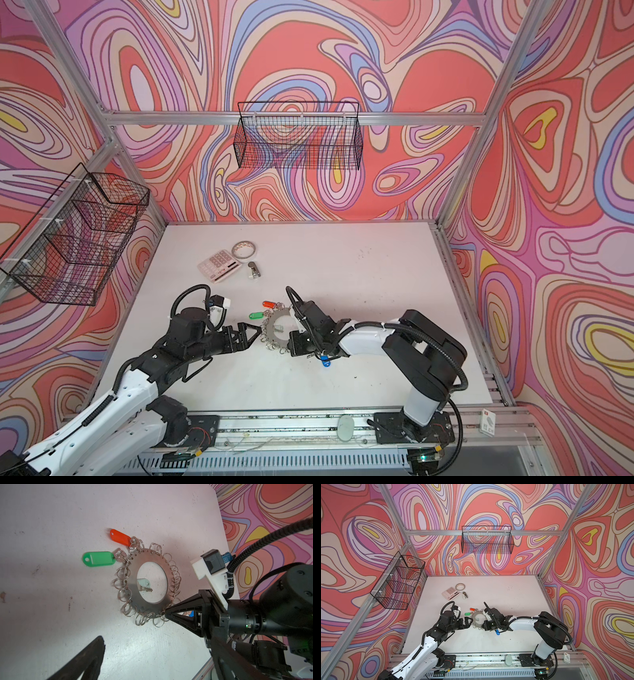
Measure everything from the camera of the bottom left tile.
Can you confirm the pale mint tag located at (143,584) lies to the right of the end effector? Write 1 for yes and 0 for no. 0
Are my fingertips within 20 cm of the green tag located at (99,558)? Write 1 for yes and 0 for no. 1
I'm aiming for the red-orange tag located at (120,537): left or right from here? left
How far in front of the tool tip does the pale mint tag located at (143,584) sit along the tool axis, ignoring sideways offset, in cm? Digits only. 13.7
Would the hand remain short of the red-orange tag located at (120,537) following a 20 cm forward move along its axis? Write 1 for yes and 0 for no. 0
